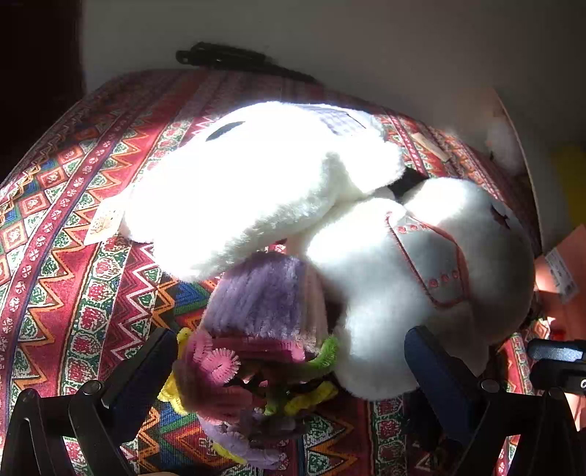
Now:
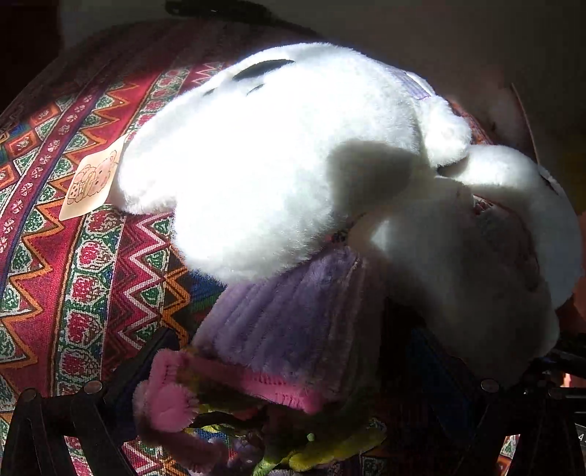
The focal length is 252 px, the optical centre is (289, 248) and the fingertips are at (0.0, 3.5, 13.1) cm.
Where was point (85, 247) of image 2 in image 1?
[100, 261]
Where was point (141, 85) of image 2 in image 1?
[150, 135]
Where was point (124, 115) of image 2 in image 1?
[136, 161]
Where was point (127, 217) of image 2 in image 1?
[133, 243]
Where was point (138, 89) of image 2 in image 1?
[148, 139]
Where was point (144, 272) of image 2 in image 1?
[142, 283]
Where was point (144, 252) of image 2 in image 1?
[143, 269]
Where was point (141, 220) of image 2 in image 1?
[143, 246]
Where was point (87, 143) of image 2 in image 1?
[105, 182]
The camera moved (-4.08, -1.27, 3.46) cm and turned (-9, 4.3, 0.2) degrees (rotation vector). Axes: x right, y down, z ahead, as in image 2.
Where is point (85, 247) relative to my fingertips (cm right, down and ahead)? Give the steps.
Match in image 1: (100, 261)
Lens distortion: too large to triangulate
Depth by eye ≈ 11.4 cm
Right of the camera ≈ -12.1 cm
Down from the camera ≈ -0.1 cm
From the fingertips = (right, down, depth) − fingertips = (-12.1, -0.1, 11.4) − (0.0, 3.5, 13.1) = (-12.1, -3.6, -1.7) cm
Between the fingers? no
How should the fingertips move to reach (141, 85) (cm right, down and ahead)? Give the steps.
Match in image 1: (150, 135)
Lens distortion: too large to triangulate
Depth by eye ≈ 18.3 cm
Right of the camera ≈ -14.9 cm
Down from the camera ≈ -16.5 cm
From the fingertips = (right, down, depth) − fingertips = (-14.9, -16.5, 18.3) − (0.0, 3.5, 13.1) = (-14.9, -20.0, 5.2) cm
Between the fingers? no
